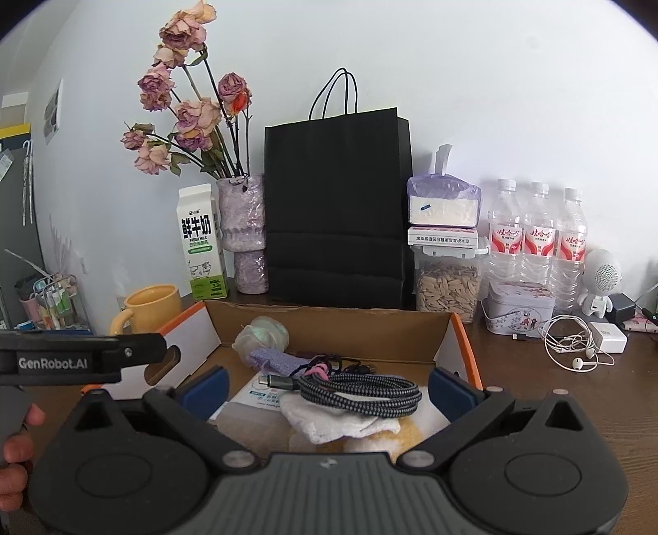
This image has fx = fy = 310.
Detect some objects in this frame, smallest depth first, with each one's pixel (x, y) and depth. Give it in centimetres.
coiled black braided cable: [404, 396]; 18.6 cm
white wired earphones: [582, 341]; 32.9 cm
open cardboard box: [408, 345]; 35.0 cm
clear plastic water bottle: [572, 225]; 37.7 cm
yellow mug: [148, 309]; 39.0 cm
clear plastic water bottle: [538, 246]; 40.8 cm
clear plastic water bottle: [506, 231]; 42.7 cm
clear plastic food container: [448, 280]; 42.9 cm
black paper bag: [337, 224]; 48.4 cm
flower vase: [241, 199]; 53.3 cm
milk carton: [197, 211]; 53.4 cm
flower vase: [251, 273]; 60.2 cm

